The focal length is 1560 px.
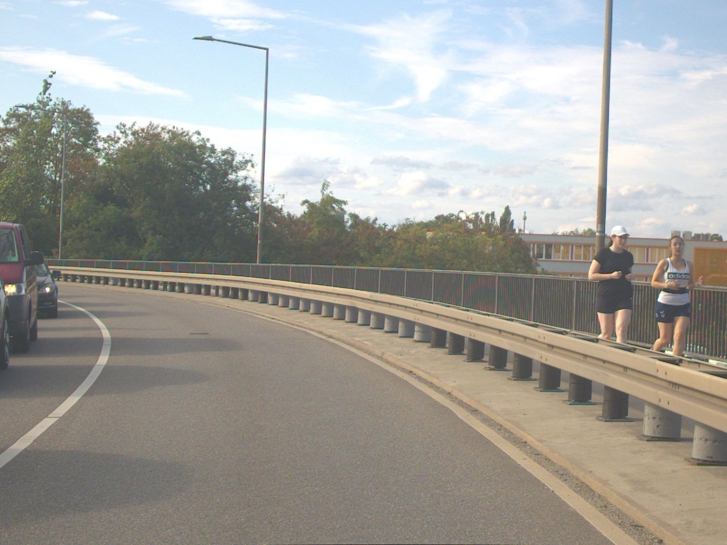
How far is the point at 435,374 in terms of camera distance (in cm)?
1812

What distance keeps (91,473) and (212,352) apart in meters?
11.8

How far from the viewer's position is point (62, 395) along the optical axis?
16.1 meters

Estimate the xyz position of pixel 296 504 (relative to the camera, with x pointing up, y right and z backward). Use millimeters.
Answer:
(-1370, -397, -9251)

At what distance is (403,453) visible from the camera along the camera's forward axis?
466 inches

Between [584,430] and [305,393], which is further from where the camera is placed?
[305,393]

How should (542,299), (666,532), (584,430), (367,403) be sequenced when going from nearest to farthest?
(666,532), (584,430), (367,403), (542,299)

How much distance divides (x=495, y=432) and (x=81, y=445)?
3.41 m

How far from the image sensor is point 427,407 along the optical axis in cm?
1491

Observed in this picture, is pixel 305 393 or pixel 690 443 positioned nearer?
pixel 690 443

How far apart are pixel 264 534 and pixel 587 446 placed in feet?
12.7

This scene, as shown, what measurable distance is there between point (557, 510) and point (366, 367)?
1066cm

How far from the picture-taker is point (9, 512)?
9094 mm

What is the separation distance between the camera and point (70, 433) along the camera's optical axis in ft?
42.2

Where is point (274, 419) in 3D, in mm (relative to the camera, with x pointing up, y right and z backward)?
(-1302, -790, -13875)

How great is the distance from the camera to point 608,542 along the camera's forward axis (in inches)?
318

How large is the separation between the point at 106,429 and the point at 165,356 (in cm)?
866

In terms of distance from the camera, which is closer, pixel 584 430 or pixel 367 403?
pixel 584 430

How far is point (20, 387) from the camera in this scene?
17107 mm

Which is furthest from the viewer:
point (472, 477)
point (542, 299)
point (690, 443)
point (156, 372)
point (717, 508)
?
point (542, 299)

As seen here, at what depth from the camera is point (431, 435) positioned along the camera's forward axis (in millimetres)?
12837

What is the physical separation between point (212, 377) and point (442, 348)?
4665mm

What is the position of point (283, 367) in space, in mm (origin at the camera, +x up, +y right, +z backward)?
(-1197, -1016, -19832)
